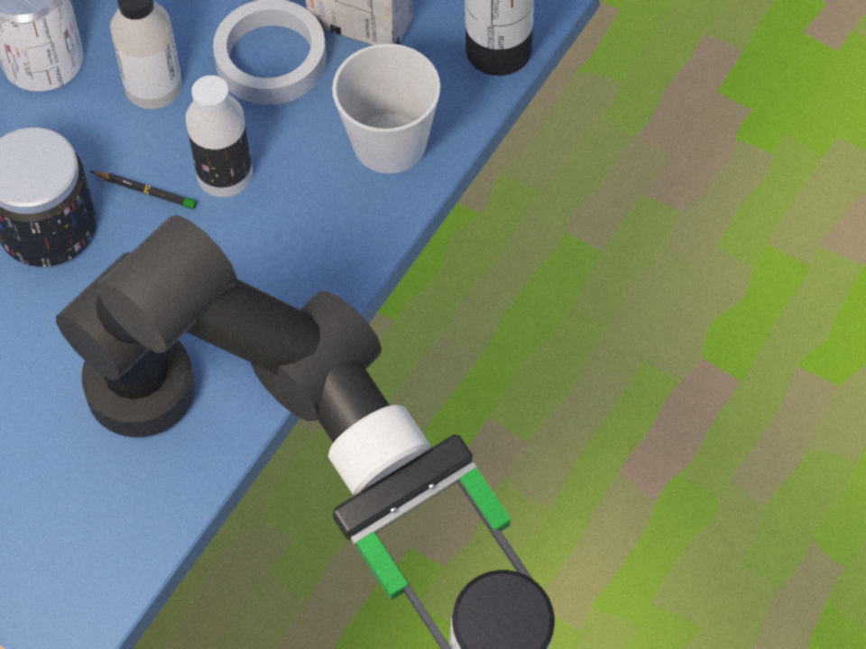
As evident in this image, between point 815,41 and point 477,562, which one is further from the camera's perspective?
point 815,41

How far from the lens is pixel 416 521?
2.631 m

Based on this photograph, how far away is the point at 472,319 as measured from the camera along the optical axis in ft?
9.056

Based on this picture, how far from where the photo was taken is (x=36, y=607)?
6.030 ft

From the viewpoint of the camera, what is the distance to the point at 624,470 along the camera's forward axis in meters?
2.658

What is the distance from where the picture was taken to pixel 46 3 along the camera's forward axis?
6.551 feet

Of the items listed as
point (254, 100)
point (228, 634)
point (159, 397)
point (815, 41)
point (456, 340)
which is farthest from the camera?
point (815, 41)

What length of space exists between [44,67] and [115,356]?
37.7 centimetres

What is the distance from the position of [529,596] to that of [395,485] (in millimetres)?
142

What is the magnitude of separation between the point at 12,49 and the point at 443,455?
57.5 centimetres

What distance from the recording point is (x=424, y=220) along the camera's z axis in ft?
6.594

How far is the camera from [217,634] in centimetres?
256.8

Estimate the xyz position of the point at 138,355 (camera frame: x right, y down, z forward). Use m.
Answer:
(-0.229, 0.024, 1.811)

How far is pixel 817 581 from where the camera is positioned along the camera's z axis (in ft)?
8.479

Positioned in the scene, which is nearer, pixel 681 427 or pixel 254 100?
pixel 254 100

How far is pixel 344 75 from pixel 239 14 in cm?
15.4

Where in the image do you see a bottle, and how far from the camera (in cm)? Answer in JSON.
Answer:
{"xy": [218, 139], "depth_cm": 195.0}

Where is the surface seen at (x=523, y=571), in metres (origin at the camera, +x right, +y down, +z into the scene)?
(0.067, 0.184, 1.730)
